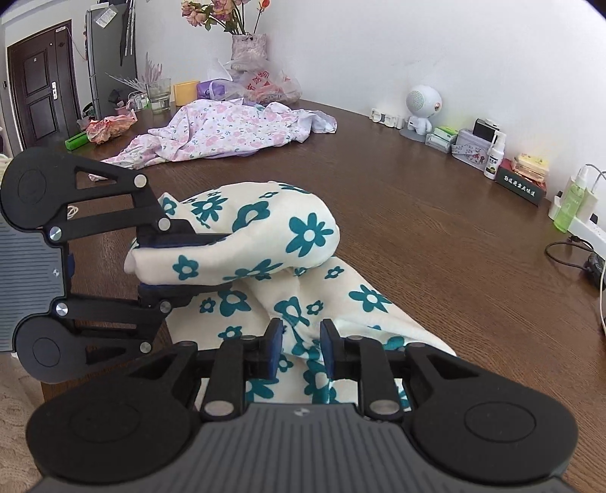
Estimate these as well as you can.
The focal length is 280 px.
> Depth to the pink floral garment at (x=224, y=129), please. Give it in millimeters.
approx. 472 mm
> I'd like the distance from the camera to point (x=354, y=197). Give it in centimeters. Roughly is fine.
approx. 35 cm
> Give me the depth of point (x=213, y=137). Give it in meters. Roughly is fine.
approx. 0.44 m
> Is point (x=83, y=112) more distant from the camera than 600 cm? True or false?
false
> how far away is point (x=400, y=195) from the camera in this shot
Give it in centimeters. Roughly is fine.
approx. 36 cm
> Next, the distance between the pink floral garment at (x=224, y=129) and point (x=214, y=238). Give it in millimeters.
approx. 399 mm
